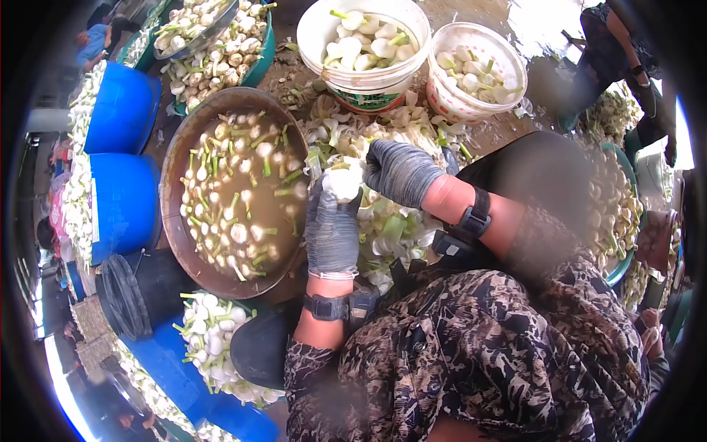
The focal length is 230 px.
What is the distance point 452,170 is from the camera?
59.1 centimetres

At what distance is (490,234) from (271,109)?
62.1 cm

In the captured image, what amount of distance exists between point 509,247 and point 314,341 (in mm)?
297

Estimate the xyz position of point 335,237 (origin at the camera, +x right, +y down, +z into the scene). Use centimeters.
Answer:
(-2.6, 1.6, 29.8)

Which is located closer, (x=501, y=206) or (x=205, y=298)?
(x=501, y=206)

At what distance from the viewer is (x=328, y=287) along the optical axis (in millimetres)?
304

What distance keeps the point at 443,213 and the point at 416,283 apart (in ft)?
0.446

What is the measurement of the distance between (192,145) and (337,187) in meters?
0.700

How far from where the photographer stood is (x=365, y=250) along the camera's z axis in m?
0.598

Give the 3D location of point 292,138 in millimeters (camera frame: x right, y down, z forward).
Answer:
(-171, -236, 570)

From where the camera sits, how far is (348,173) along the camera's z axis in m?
0.306

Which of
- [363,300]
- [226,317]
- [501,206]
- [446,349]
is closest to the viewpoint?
[446,349]

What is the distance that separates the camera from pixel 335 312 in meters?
0.303

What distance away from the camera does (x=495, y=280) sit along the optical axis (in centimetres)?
22.3

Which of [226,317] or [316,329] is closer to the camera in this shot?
[316,329]

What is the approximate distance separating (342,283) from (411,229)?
29.2 centimetres

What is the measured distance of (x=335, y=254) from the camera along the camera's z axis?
11.68 inches

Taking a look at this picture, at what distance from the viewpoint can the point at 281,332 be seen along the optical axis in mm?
357

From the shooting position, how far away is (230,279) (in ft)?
2.214

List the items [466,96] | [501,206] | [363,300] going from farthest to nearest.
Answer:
1. [466,96]
2. [363,300]
3. [501,206]

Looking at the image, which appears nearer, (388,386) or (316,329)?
(388,386)

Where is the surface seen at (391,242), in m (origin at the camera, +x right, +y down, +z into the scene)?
(0.089, 0.043, 0.551)

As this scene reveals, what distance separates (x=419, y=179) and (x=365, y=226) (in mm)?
303
